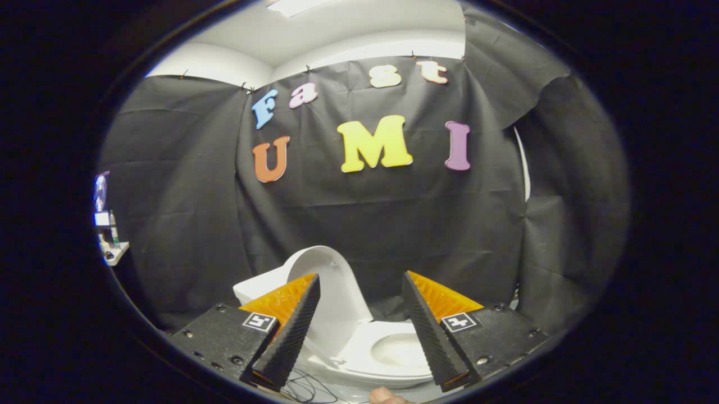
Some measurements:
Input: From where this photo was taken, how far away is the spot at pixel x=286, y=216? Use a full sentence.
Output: Measured from the camera, the spot at pixel x=286, y=216 is 110.4 cm away.
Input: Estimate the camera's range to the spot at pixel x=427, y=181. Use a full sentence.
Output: The range from the camera to the spot at pixel x=427, y=181 is 92.5 cm.
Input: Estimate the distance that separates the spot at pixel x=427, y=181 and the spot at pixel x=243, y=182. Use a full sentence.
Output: The Euclidean distance from the spot at pixel x=427, y=181 to the spot at pixel x=243, y=182 measures 121.1 cm.
